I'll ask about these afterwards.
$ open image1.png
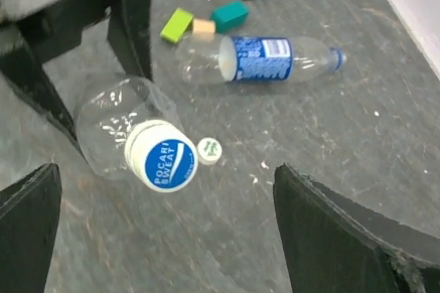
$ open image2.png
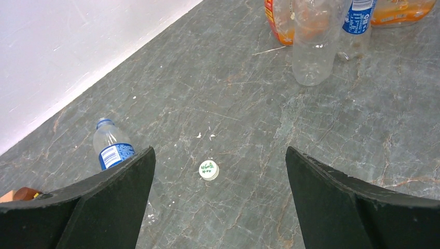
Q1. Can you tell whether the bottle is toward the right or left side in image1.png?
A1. left

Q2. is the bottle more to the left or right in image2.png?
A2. right

